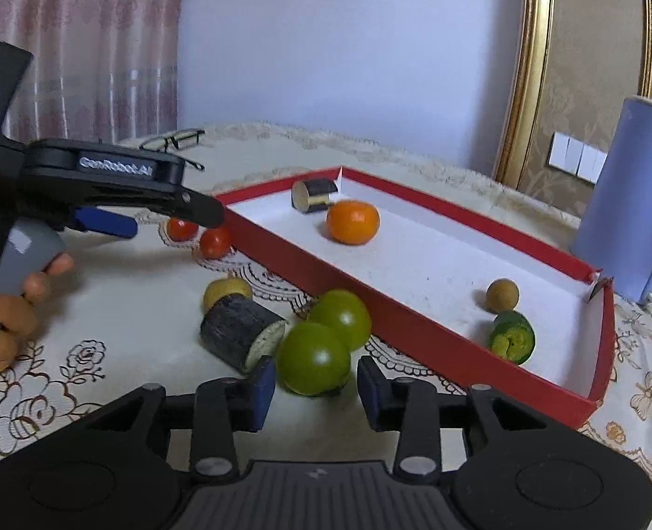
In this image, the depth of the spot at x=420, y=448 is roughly 2.4 in.
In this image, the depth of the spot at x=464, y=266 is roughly 11.4 in.
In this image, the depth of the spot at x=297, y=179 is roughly 14.0 in.
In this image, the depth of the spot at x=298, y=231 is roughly 12.3 in.
